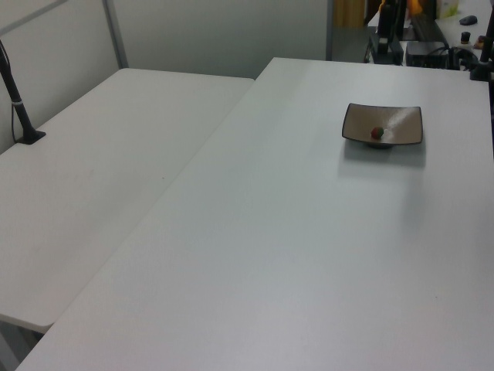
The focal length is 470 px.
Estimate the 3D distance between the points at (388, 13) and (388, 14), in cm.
0.3
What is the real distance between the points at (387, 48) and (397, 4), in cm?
9.8
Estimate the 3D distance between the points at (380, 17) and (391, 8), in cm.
2.7
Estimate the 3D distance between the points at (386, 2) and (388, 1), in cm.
0.5
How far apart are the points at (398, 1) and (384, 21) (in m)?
0.12
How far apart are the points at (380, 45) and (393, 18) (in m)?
0.06
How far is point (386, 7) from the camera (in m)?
0.96
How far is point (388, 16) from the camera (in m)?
0.97
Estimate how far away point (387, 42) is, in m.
1.01
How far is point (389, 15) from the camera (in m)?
0.96
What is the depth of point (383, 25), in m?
1.00
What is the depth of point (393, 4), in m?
0.98
